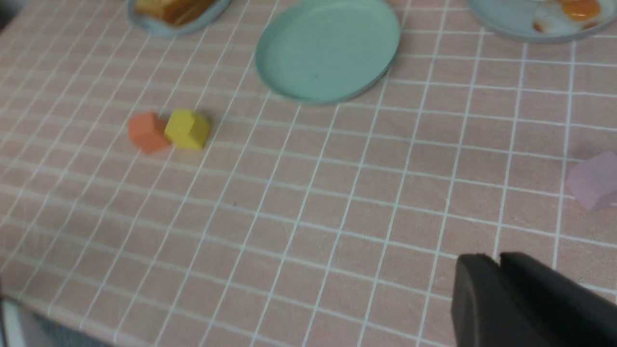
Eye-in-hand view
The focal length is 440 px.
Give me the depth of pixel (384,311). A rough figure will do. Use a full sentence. As far as I can tell, pixel (384,311) is 15 inches from the camera.
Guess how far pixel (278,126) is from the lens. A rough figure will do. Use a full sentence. The distance from the camera to pixel (278,126) is 21 inches.
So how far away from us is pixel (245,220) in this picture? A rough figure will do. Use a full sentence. Pixel (245,220) sits 19 inches from the camera.
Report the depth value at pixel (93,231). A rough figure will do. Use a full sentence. Seen from the camera, pixel (93,231) lies at a depth of 21 inches.
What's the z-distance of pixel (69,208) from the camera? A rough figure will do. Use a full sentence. The z-distance from the camera to pixel (69,208) is 22 inches.
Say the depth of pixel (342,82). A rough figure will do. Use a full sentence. In this image, the depth of pixel (342,82) is roughly 21 inches.
